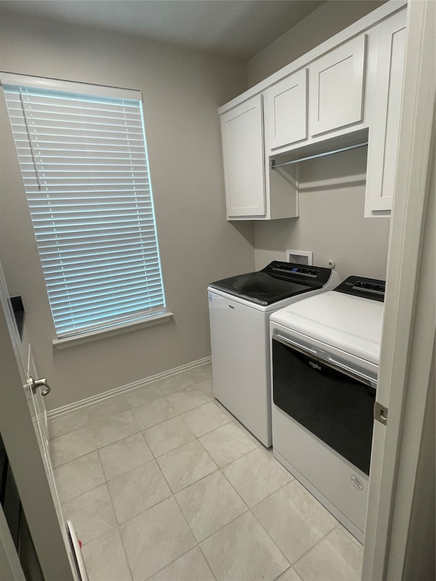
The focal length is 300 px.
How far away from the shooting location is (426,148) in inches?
21.4

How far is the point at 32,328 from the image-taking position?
2.08m

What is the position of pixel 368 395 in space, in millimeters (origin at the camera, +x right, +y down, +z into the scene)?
(567, 394, 1145)

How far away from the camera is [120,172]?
2.19 m

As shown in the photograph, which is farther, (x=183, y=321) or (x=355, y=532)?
(x=183, y=321)

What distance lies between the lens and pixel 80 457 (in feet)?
6.22

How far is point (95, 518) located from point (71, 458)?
492mm

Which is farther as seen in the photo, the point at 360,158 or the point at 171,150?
the point at 171,150

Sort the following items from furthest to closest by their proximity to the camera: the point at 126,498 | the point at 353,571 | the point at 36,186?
the point at 36,186 > the point at 126,498 > the point at 353,571

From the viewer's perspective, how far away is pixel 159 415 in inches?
88.0

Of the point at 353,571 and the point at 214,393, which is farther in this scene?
the point at 214,393

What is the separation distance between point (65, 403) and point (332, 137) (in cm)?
251

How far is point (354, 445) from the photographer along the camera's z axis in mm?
1250

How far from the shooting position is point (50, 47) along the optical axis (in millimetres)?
1836

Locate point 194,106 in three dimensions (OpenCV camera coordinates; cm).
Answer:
(-18, -140, 232)

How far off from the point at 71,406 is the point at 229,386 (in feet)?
4.00

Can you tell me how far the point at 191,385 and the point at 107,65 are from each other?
240 centimetres

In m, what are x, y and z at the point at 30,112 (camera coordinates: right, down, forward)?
(-1.14, -1.08, 1.85)

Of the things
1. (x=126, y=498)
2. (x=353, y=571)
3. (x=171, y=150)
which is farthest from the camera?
(x=171, y=150)

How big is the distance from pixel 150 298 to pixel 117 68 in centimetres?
162

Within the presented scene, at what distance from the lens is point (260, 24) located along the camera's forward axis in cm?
197

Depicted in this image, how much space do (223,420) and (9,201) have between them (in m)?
1.99

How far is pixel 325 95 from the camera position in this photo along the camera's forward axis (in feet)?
5.21
